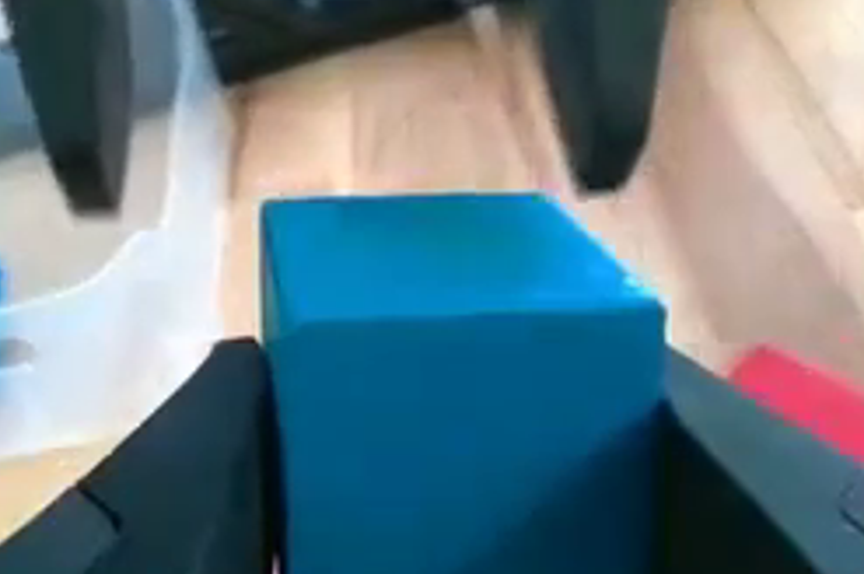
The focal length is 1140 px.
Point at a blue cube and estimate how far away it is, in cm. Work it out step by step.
Pixel: (456, 411)
Endpoints: (279, 428), (663, 401)
Span in the image = √((663 − 279)² + (428 − 401)²) = 385 px
Physical span ≈ 3.0 cm
Depth = focal length × physical span ÷ span in the image = 1140 × 3.0 ÷ 385 = 8.9 cm
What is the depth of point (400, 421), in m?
0.087
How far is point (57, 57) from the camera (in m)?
0.095
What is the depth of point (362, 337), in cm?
8.5
